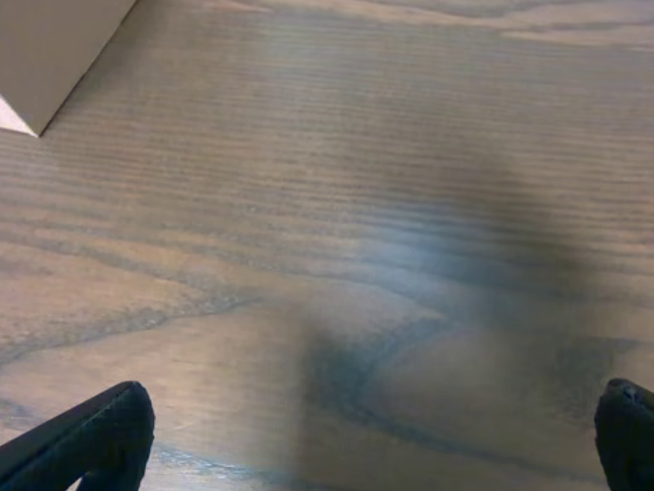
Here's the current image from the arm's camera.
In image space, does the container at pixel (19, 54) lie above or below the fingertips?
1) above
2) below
1

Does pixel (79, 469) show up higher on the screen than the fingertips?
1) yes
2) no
2

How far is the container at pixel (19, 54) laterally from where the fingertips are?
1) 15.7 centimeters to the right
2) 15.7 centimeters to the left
2

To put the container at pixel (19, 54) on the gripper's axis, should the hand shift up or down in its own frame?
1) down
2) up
2

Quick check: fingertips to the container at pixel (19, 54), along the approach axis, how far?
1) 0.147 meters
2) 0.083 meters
1

